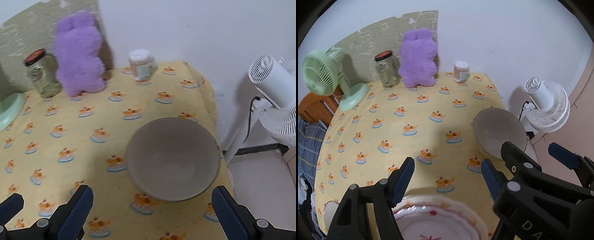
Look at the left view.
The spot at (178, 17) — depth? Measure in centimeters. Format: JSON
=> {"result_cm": 40.1}
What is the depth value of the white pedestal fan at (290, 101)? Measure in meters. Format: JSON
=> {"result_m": 0.356}
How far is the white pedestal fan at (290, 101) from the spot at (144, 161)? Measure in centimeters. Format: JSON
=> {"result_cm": 43.3}
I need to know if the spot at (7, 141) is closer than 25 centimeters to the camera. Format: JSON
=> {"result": false}
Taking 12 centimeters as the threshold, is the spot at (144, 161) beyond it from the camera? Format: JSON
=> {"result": true}
